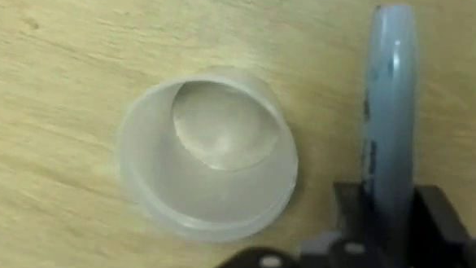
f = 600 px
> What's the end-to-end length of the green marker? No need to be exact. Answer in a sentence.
The actual length of the green marker is close to 0.06 meters.
